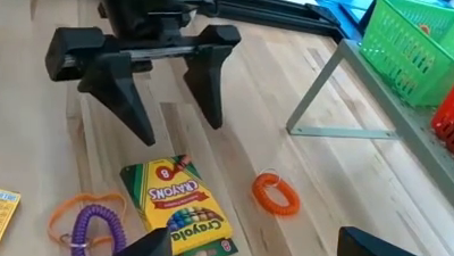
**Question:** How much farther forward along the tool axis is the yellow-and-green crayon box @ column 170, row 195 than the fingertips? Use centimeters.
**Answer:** About 21.7 centimeters along the axis.

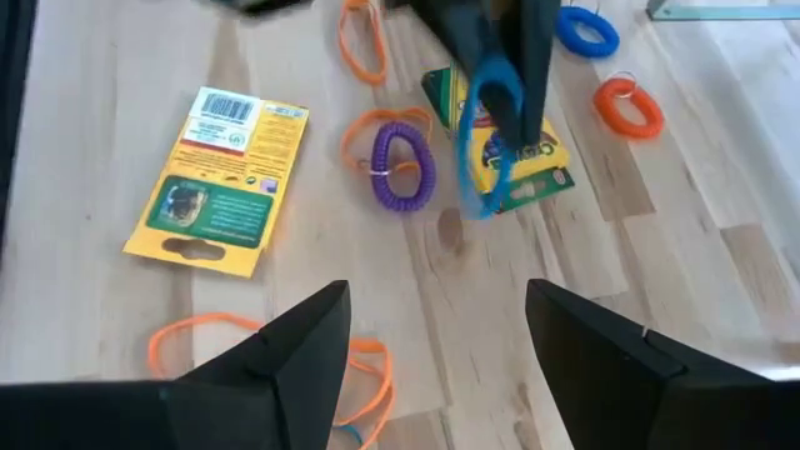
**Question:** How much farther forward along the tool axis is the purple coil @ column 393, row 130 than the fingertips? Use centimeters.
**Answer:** About 16.6 centimeters along the axis.

